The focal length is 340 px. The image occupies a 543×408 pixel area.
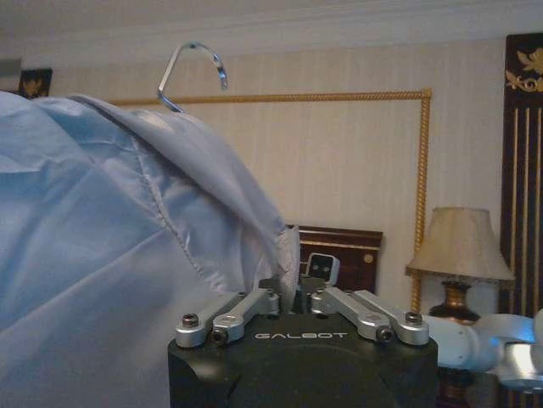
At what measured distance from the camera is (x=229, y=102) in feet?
7.122

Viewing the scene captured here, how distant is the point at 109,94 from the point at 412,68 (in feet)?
6.767

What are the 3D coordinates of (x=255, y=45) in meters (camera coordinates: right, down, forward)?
(-0.113, -1.062, 2.172)

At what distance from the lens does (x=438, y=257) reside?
1.433m

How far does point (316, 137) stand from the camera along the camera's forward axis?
1994 millimetres

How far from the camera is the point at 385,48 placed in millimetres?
1955

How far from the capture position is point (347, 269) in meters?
1.803

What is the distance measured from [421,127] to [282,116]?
2.639ft

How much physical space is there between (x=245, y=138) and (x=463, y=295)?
4.781 ft

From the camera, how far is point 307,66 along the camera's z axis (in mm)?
2066

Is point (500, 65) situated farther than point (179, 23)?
No

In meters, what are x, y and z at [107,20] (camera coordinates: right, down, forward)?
(-1.169, -1.321, 2.335)

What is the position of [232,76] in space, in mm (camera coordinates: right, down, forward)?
(-271, -872, 2198)

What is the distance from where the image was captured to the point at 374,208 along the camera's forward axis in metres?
1.856

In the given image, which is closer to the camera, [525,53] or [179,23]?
[525,53]

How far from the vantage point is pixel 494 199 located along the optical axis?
5.596 ft

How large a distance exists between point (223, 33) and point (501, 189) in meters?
1.929

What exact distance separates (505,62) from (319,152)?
108.2cm

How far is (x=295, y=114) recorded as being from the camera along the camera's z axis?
6.714ft

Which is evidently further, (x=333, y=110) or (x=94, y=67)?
(x=94, y=67)
